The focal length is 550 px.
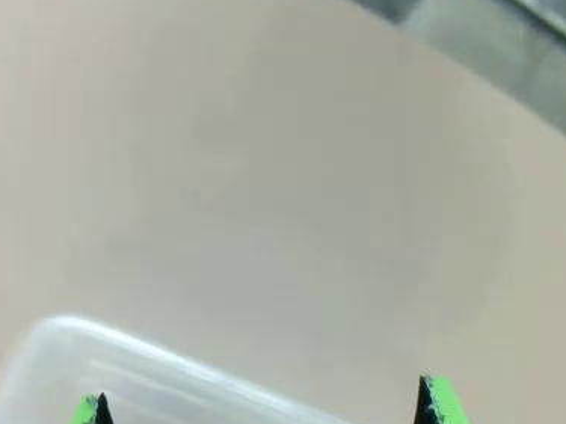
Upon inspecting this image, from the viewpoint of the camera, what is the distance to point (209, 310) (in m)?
0.42

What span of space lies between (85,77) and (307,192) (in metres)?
0.22

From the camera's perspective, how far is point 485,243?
50.0cm

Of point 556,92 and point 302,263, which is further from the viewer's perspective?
point 556,92

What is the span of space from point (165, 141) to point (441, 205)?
0.840 ft

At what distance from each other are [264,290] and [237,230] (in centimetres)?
5.4

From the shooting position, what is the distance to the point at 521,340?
48.6cm

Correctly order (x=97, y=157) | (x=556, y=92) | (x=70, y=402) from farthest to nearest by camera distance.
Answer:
(x=556, y=92), (x=97, y=157), (x=70, y=402)

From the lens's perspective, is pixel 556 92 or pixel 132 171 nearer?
pixel 132 171

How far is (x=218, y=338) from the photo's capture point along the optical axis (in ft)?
1.38

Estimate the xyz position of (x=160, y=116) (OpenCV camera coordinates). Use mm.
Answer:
(-103, -82, 453)

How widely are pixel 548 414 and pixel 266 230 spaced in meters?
0.34

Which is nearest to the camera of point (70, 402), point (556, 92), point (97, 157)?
point (70, 402)

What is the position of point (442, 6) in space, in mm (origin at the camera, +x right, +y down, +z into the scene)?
(464, -599, 1469)

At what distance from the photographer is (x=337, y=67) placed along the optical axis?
0.51m

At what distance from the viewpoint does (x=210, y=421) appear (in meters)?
0.40

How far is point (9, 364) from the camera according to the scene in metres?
0.38

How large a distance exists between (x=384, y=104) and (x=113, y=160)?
0.830 ft

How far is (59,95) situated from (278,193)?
0.21 meters

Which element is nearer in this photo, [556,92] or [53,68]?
[53,68]

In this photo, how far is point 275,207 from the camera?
1.502ft

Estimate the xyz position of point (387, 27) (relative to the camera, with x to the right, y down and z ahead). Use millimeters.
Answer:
(107, -190, 536)

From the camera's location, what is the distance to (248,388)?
0.41 meters
